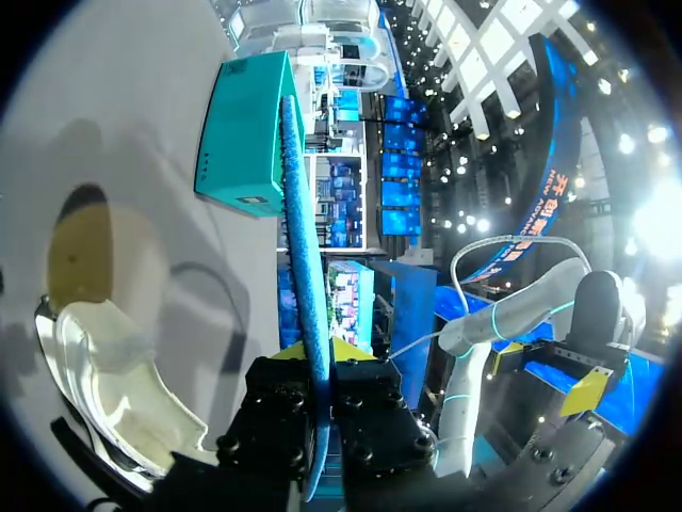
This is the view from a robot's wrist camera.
what is distance of the spot at pixel (236, 227) to the camera
(in inches) Answer in JSON. Answer: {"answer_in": 19.9}
I want to know how far the spot at pixel (209, 139) is from the camera. (in inches) Answer in JSON. Answer: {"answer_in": 12.1}
How much deeper does the spot at pixel (480, 156) sit in the image than the spot at pixel (239, 178) in inches? Answer in JSON. Answer: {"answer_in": 144.8}
Determine whether the spot at pixel (204, 306) is positioned at a distance of less than 9 inches from the camera. Answer in JSON. Answer: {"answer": false}
does the spot at pixel (176, 330) sit further than 5.9 inches away from the lens
Answer in JSON. Answer: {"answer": true}
Tell me how far into the scene the spot at pixel (191, 174) sits, measured from the camera. (in inches) Answer in JSON. Answer: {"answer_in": 11.6}
The spot at pixel (209, 139) from the spot at pixel (239, 178), distance in inches? Answer in JSON. Answer: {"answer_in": 4.2}
